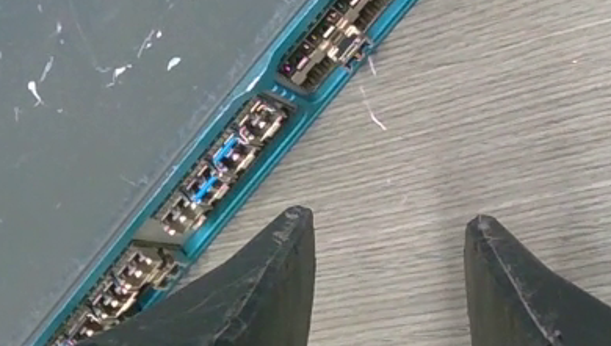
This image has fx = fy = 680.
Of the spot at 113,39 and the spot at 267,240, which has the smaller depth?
spot at 267,240
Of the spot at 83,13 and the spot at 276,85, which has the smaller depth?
spot at 276,85
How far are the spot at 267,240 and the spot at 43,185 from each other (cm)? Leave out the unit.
15.8
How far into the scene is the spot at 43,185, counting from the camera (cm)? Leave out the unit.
25.9
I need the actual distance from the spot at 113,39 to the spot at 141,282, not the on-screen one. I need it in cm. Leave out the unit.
8.8
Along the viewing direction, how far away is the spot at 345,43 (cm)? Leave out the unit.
23.5
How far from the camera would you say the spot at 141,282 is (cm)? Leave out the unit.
24.9
